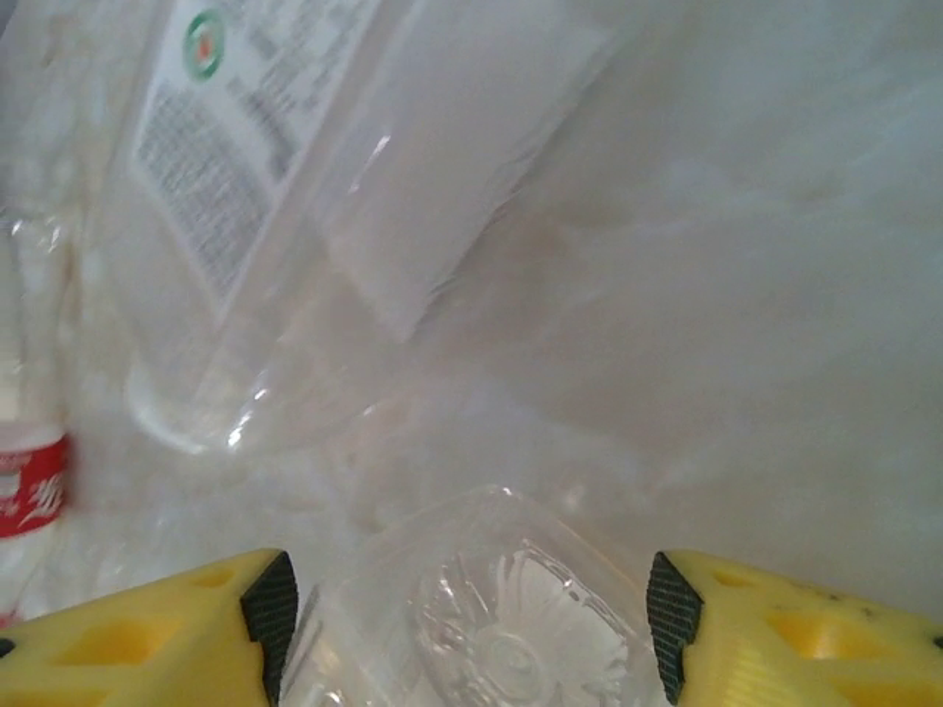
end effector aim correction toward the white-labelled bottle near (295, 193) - Left: 1.2 inches / up: 2.2 inches
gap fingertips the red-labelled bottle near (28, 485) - 11.8 inches
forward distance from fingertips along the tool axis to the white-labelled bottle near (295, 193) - 1.3 inches
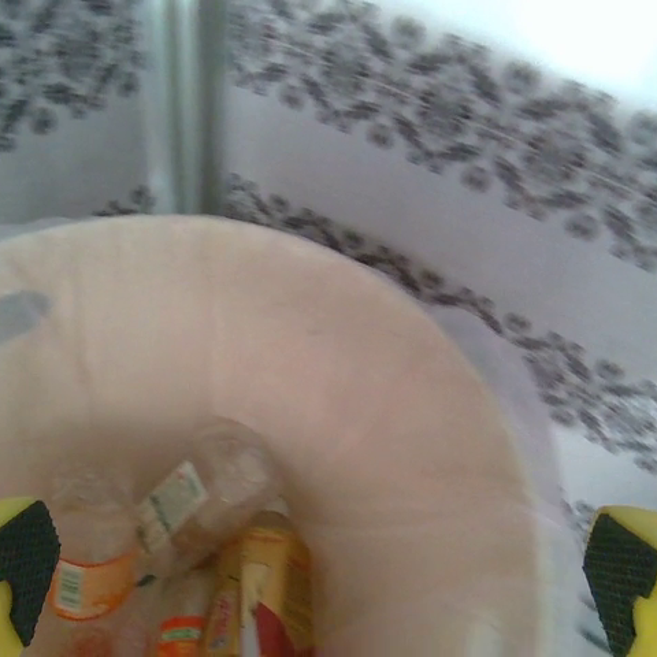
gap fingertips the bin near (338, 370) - 7.6 inches
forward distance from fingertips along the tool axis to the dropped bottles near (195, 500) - 7.3 inches
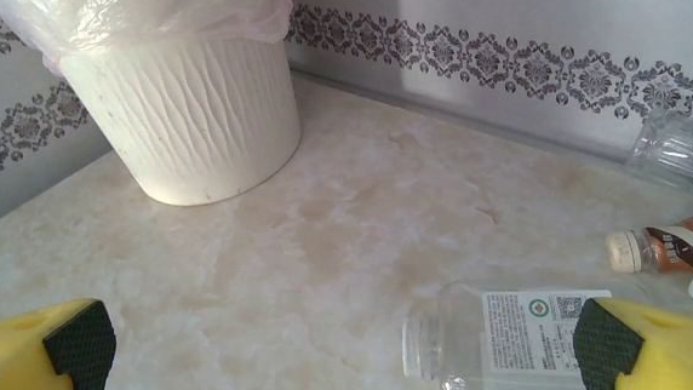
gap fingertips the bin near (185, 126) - 16.6 inches
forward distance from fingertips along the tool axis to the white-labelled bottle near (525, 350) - 5.6 inches
